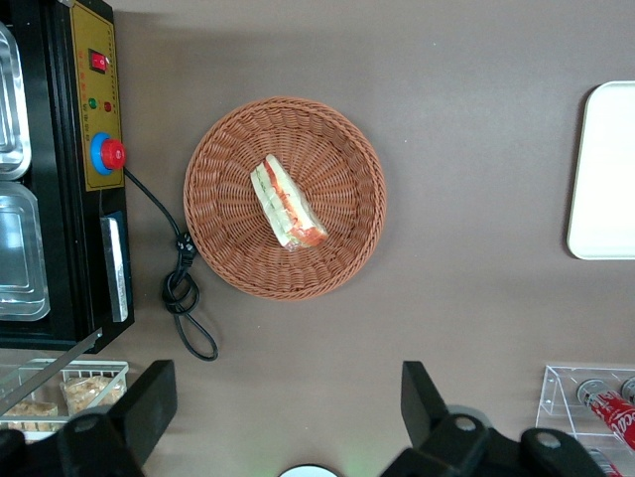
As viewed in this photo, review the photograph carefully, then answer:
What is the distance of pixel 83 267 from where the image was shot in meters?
0.50

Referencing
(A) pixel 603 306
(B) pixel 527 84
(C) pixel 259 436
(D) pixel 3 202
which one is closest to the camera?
(D) pixel 3 202

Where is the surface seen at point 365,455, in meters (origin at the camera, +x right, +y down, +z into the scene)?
(0.084, 0.391, 0.707)

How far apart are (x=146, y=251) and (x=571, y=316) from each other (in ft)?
2.34

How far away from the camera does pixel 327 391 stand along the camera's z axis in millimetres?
680

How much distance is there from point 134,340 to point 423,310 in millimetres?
500

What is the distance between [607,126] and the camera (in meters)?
0.57

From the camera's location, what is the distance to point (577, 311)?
2.083 feet

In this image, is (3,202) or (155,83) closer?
(3,202)

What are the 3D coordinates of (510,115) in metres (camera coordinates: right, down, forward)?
(0.285, -0.191, 0.573)

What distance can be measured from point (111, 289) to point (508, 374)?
25.65 inches

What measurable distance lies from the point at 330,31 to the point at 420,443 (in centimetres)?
57.3

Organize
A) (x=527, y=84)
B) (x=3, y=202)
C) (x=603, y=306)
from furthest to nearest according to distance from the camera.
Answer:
(x=603, y=306), (x=527, y=84), (x=3, y=202)

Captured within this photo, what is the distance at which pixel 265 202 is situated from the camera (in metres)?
0.53

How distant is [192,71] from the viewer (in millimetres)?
572

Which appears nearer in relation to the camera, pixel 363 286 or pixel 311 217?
pixel 311 217

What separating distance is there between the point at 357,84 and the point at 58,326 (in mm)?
534

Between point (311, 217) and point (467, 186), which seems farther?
point (467, 186)

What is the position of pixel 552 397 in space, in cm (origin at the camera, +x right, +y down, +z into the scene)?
(40.6, 26.8, 66.8)

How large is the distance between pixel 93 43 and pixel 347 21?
34.4 centimetres

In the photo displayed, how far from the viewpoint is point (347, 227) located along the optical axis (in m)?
0.60

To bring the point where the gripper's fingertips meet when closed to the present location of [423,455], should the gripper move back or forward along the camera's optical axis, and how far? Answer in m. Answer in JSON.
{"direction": "back", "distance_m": 0.078}

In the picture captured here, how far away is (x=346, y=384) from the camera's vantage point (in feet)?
2.22

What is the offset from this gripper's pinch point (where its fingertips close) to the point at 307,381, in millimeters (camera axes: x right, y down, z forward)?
(-11, 189, 513)

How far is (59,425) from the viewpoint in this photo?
58.5 cm

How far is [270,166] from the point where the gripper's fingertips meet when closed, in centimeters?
42.4

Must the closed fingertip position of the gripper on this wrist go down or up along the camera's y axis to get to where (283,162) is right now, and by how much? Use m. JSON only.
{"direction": "up", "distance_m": 0.174}
